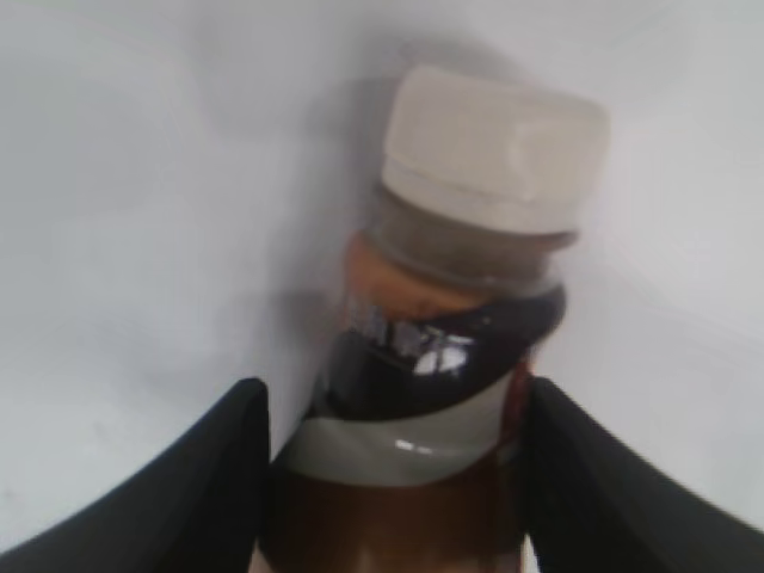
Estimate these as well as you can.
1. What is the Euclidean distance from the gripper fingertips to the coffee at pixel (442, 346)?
0.036 metres
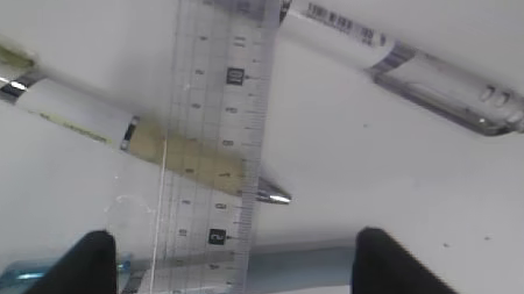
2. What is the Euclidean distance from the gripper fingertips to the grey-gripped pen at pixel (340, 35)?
0.074 metres
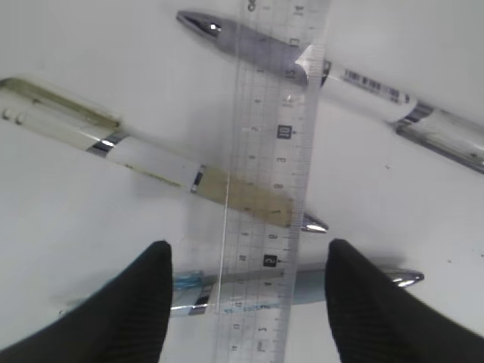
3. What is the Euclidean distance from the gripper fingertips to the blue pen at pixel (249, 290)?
0.030 metres
